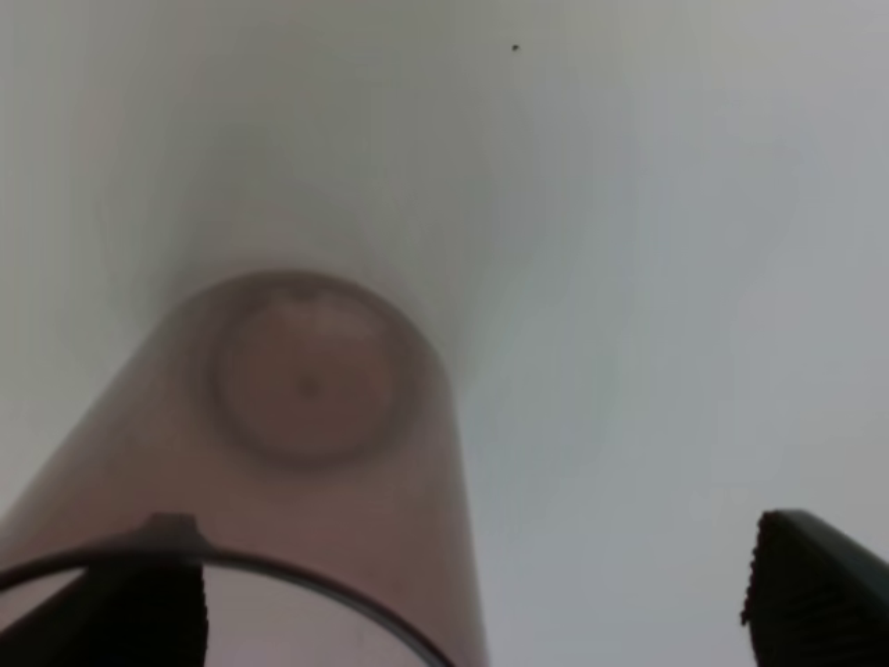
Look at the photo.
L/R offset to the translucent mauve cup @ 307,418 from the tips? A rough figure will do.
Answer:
4 cm to the left, approximately.
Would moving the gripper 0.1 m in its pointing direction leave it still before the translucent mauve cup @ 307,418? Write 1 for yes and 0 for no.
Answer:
0
